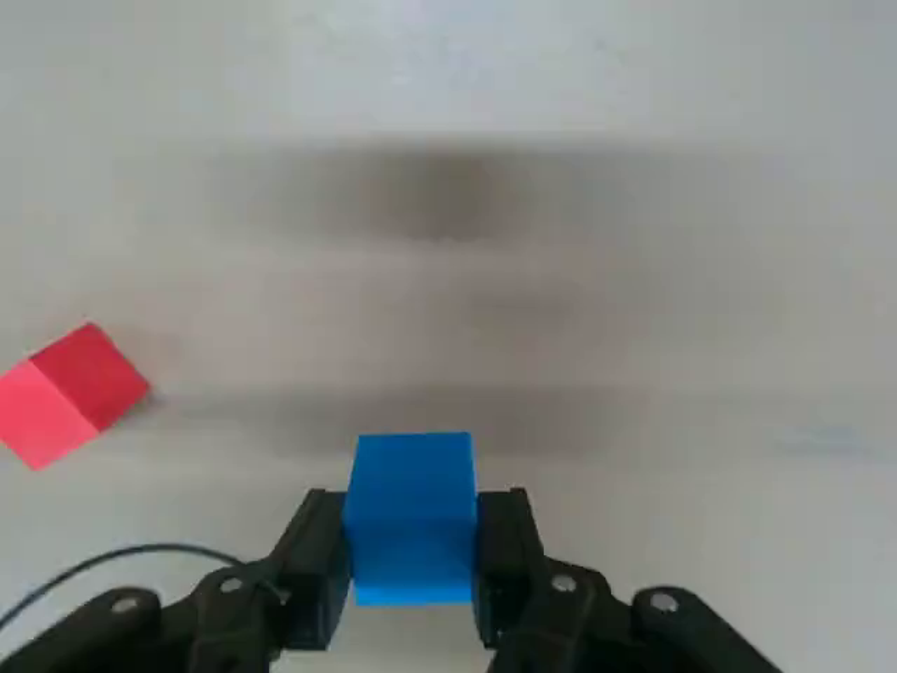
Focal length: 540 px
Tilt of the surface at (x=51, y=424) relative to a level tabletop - 0°
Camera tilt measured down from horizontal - 67°
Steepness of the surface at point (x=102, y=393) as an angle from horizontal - 89°
